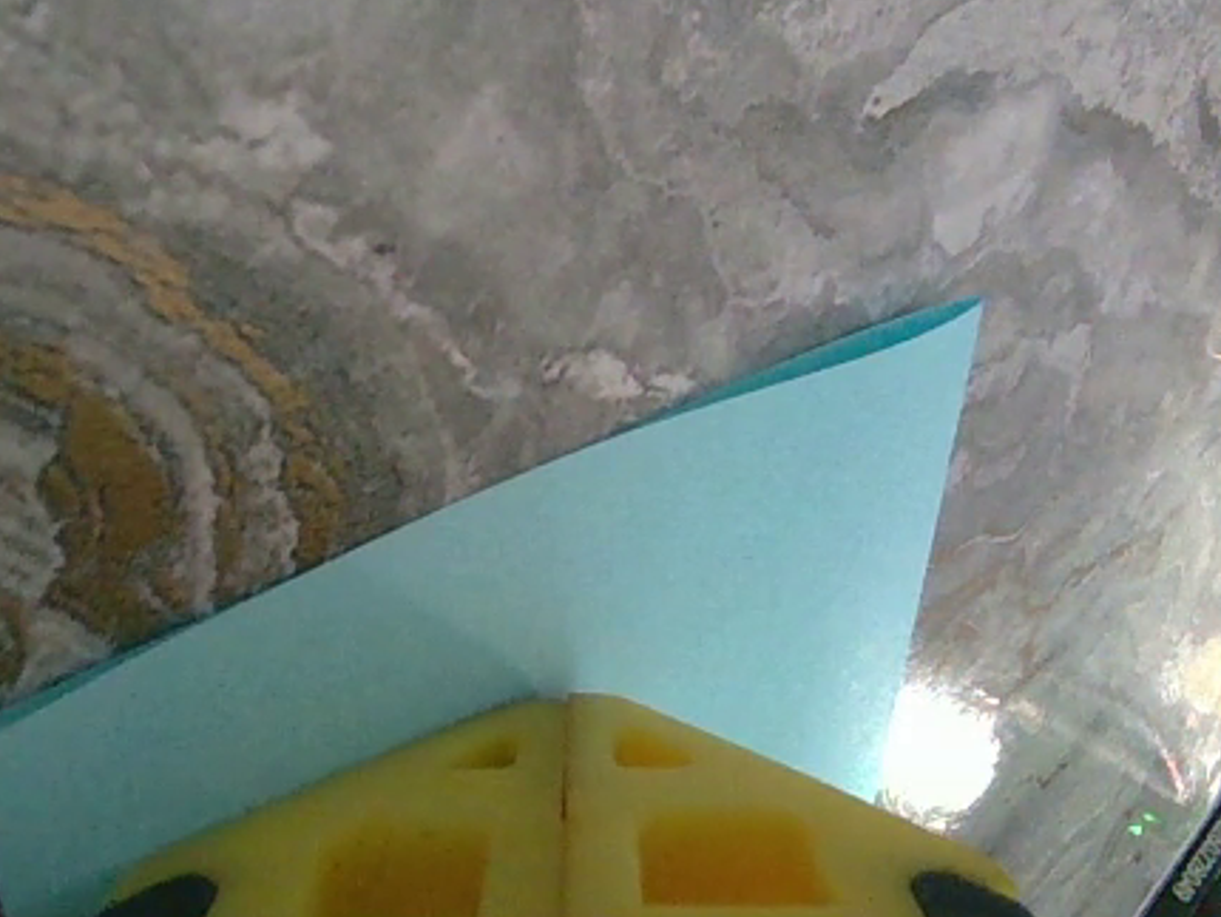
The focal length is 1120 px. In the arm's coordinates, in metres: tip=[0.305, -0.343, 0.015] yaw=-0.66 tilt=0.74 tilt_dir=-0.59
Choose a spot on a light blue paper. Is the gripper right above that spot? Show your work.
Light blue paper: pixel (711, 566)
Where the gripper would land: (547, 755)
Gap right in the picture: about 0.018 m
Gap up in the picture: about 0.011 m
Picture right, in the arm's axes = (cos(yaw), sin(yaw)) = (cos(-0.66), sin(-0.66)) = (0.790, -0.613)
Picture up, in the arm's axes = (-sin(yaw), cos(yaw)) = (0.613, 0.790)
Move = gap right * picture right + gap up * picture up = 0.018 * (0.790, -0.613) + 0.011 * (0.613, 0.790) = (0.021, -0.002) m
Target = tip + move = (0.305, -0.343) + (0.021, -0.002) = (0.326, -0.345) m
Distance to move = sqrt(0.021^2 + (-0.002)^2) = 0.021 m
Lined up (within 0.02 m)? 0.021 >= 0.02, so no
